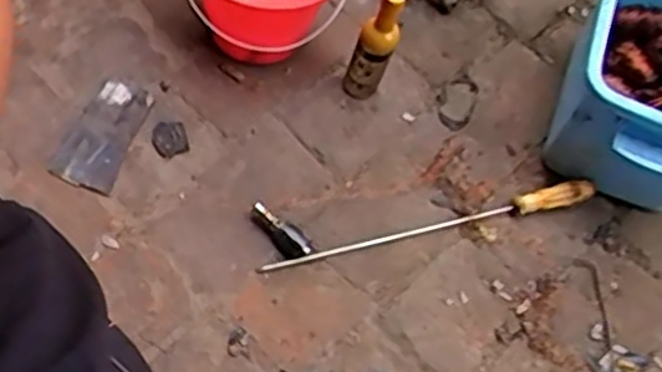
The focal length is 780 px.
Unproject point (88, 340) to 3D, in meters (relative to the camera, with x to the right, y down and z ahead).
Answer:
(-0.118, 0.075, 0.365)

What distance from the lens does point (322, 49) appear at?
1.02 m

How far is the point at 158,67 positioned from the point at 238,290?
0.31 m

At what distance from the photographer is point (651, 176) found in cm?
81.5

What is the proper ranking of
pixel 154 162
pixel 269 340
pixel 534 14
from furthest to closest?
pixel 534 14, pixel 154 162, pixel 269 340

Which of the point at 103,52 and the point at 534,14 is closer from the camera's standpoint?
the point at 103,52

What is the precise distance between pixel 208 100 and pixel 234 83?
0.04m

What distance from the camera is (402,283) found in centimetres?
83.6

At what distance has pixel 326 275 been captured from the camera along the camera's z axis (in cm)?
83.5

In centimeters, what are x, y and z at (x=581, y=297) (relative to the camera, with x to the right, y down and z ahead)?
(25.8, 11.8, 84.7)

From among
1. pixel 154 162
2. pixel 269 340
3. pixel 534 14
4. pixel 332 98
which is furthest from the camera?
pixel 534 14

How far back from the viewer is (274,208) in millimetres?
845

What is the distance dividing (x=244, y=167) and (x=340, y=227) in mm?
131

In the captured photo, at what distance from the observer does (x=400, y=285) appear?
2.734 ft

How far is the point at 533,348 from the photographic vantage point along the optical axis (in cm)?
81.2

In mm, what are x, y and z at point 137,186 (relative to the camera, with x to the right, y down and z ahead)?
(-214, -1, 844)

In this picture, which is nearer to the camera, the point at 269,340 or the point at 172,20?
the point at 269,340

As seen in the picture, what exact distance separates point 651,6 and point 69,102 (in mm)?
668

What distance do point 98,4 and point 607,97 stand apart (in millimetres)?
612

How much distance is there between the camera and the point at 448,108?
3.201 ft

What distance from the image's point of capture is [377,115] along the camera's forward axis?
95.6cm

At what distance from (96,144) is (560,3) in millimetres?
645

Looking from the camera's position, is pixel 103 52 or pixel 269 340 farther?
pixel 103 52
